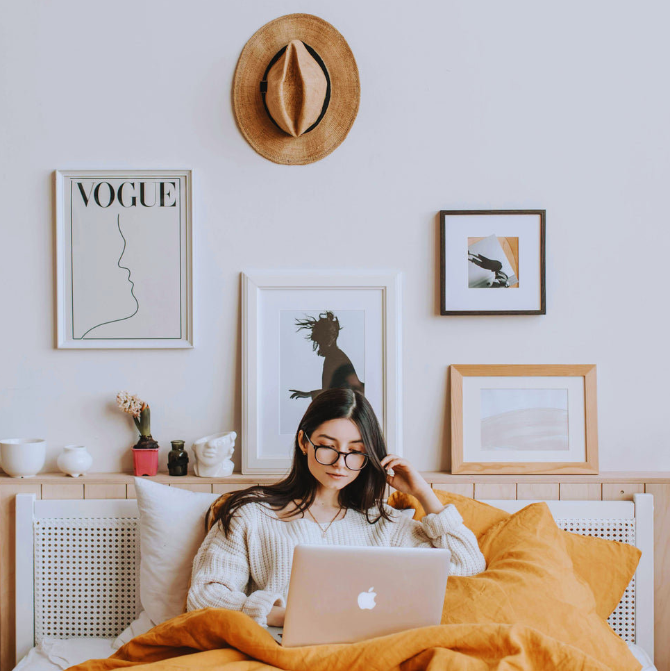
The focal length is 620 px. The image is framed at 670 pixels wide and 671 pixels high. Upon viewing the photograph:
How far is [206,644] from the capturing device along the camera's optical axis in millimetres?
1335

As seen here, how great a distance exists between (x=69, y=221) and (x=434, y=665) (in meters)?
1.62

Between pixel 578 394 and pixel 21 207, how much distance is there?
1.85m

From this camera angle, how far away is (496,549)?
5.45ft

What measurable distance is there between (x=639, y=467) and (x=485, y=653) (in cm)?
102

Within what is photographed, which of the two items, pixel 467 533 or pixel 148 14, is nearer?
pixel 467 533

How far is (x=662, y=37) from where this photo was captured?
1.97 metres

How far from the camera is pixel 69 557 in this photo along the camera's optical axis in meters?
1.83

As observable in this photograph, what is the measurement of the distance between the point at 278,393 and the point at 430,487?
55 centimetres

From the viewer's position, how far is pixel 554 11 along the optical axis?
196 cm

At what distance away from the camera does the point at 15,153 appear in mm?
1979

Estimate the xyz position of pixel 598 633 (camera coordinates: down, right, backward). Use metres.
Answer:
(0.72, 0.63, -1.48)

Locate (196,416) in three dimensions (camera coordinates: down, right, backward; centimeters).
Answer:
(26, -44, -197)

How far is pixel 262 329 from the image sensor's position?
1956 millimetres

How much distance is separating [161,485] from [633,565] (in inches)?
52.7

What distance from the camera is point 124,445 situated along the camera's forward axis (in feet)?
6.48

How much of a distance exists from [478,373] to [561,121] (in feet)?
2.76

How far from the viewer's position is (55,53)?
6.48 ft

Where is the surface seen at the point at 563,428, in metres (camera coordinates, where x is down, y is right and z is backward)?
(0.29, 0.71, -1.93)

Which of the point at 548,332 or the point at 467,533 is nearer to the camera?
the point at 467,533

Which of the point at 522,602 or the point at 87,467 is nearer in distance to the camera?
the point at 522,602
